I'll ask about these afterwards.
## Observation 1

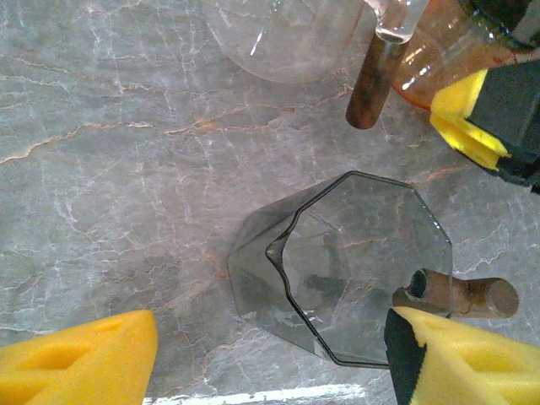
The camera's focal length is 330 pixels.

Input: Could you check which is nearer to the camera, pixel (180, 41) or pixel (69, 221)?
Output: Pixel (69, 221).
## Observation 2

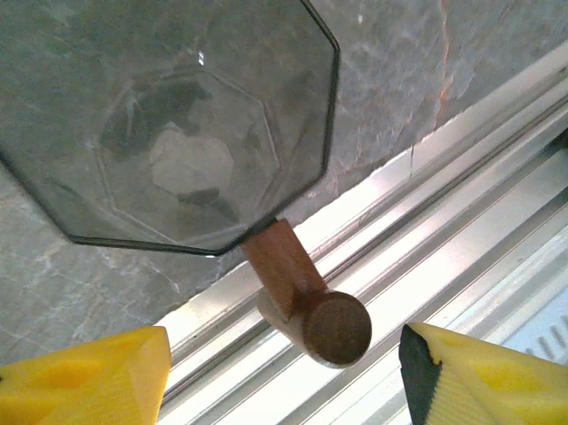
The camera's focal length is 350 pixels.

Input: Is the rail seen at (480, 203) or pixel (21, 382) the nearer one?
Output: Pixel (21, 382).
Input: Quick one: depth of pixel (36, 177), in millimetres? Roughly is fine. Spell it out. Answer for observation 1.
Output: One hundred ninety millimetres.
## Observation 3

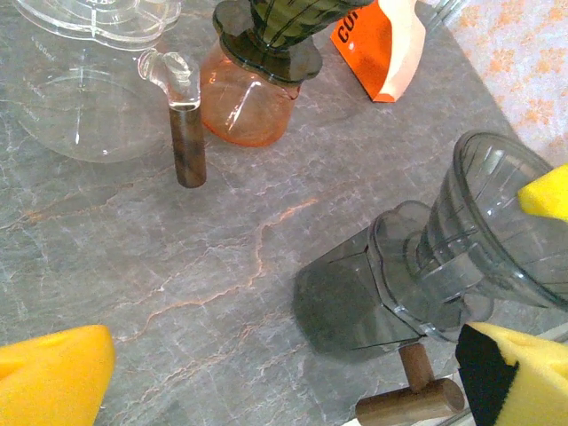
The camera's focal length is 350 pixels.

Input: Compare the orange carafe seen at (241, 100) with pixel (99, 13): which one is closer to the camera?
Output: Pixel (99, 13).
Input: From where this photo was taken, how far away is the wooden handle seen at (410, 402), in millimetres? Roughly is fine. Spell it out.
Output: Two hundred fourteen millimetres.
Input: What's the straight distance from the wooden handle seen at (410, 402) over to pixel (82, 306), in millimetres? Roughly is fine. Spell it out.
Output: Two hundred fifteen millimetres.
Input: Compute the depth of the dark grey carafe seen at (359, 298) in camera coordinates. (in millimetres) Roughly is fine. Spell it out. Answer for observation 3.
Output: Two hundred sixteen millimetres.
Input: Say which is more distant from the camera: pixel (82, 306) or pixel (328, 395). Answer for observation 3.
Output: Pixel (328, 395).
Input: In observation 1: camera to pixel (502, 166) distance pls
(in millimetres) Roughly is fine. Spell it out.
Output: Two hundred forty-two millimetres.
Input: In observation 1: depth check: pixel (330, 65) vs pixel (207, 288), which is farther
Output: Pixel (330, 65).
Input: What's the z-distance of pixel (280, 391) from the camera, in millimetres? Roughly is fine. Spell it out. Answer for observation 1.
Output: Two hundred nine millimetres.
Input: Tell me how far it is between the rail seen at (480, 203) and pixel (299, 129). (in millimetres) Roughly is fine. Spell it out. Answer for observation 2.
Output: One hundred sixteen millimetres.
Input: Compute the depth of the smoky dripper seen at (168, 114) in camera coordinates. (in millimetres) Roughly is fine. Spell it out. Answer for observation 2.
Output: One hundred seventy millimetres.
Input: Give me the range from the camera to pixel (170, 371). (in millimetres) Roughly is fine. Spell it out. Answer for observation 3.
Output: Two hundred twenty-six millimetres.
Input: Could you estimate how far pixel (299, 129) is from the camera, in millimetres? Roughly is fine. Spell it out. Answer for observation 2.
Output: One hundred eighty-three millimetres.
